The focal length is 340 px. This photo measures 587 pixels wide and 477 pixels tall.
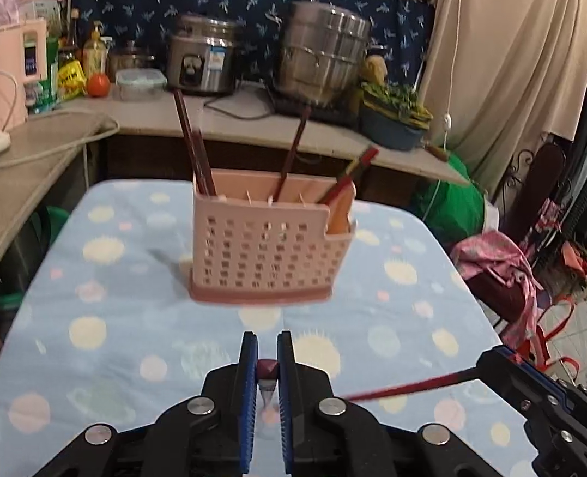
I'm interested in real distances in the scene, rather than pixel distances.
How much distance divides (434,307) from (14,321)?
1.895 ft

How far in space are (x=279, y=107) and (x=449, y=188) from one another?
25.68 inches

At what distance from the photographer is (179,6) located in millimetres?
981

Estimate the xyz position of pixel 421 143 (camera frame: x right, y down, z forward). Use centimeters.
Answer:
(47.6, -35.3, 114.3)

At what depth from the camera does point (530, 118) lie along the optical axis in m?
1.169

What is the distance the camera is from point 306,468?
0.201 ft

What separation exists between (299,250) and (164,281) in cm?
17.7

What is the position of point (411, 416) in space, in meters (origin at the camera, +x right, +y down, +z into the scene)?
(0.136, 0.196, 0.320)

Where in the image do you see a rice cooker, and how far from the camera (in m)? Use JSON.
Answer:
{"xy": [204, 58], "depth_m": 0.882}

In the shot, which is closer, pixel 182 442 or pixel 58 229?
pixel 182 442

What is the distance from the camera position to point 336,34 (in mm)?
837

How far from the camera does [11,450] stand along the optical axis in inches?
6.94

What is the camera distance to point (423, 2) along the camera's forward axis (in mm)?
1090

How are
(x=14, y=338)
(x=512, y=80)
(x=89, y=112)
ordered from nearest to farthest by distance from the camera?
(x=14, y=338) < (x=89, y=112) < (x=512, y=80)

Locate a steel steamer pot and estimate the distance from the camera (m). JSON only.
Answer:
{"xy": [324, 53], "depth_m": 0.867}

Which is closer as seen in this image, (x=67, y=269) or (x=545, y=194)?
(x=67, y=269)

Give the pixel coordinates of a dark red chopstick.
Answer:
[267, 367]

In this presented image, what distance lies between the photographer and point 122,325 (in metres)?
0.332

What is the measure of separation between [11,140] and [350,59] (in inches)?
36.25

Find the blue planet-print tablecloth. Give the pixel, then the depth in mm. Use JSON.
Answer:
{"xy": [114, 336], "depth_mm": 317}

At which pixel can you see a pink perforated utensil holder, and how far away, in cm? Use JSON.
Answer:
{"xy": [266, 254], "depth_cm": 36.6}

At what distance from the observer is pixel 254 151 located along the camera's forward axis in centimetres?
88.5
